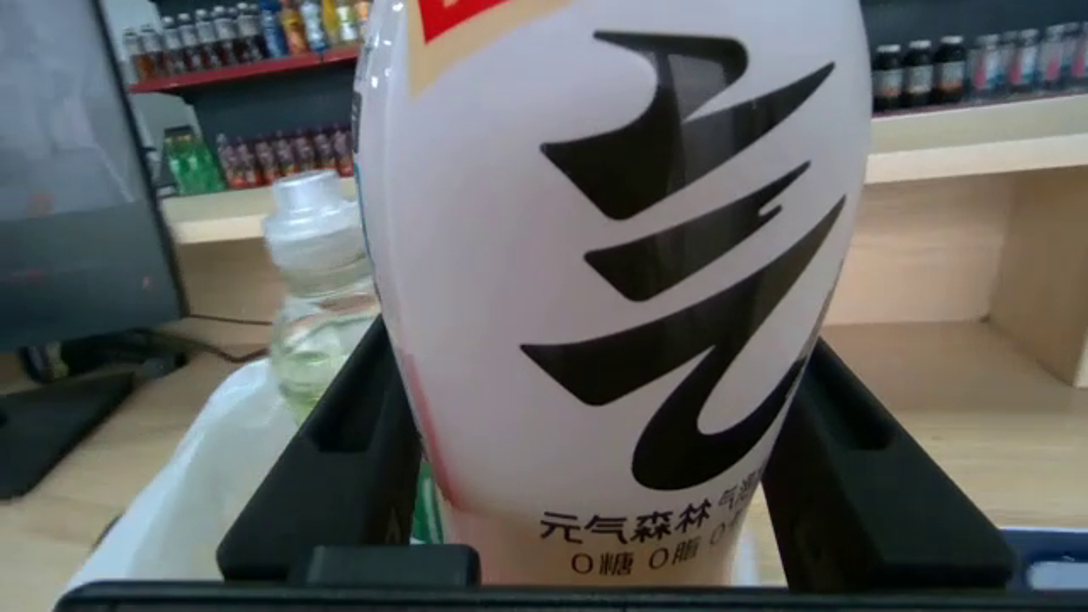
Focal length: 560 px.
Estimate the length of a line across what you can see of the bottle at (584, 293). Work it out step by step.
Actual size ≈ 5.7 cm
Endpoints: (379, 293), (830, 293)
Size in the image = 830 - 379 = 451 px
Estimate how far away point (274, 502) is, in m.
0.070
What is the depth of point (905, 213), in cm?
45.9
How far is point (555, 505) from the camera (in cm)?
7.4
